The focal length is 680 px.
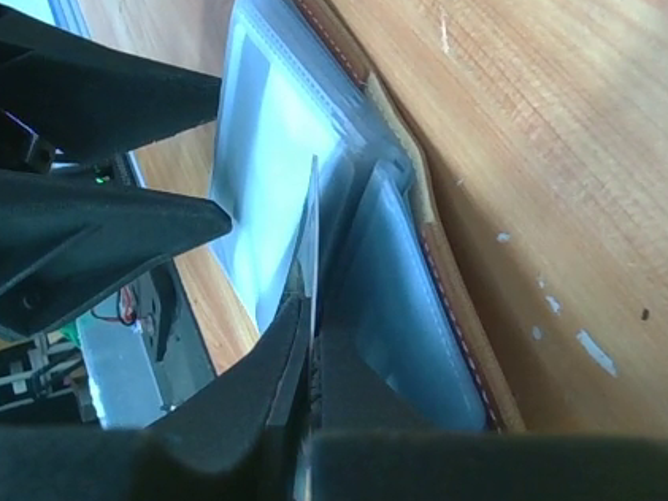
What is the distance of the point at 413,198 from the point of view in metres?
0.14

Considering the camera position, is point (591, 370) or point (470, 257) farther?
point (470, 257)

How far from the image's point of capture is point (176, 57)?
0.952 feet

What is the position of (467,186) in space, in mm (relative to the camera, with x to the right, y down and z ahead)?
(26, -12, 131)

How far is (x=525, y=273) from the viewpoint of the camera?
0.398 ft

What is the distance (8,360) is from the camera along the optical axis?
4.55 meters

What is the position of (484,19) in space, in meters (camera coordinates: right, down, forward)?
(0.027, -0.041, 0.118)

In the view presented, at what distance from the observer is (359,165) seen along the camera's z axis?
0.454ft

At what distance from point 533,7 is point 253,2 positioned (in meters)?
0.08

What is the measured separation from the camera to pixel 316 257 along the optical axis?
0.467 ft

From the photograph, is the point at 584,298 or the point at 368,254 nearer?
the point at 584,298

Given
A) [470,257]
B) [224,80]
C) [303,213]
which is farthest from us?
[224,80]

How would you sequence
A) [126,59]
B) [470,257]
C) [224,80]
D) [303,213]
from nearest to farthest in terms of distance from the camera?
[470,257] → [303,213] → [224,80] → [126,59]

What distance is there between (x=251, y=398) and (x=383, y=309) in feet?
0.17

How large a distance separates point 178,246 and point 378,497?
0.601ft

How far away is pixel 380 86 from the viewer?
0.490ft

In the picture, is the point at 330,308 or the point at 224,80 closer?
the point at 330,308

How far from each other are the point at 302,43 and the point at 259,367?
0.09m

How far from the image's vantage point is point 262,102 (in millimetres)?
168

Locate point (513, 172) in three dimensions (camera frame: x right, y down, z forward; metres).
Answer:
(0.032, -0.014, 0.119)

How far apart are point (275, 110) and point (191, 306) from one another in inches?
8.19

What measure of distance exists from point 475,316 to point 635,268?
0.04 meters

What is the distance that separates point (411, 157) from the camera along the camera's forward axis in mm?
142
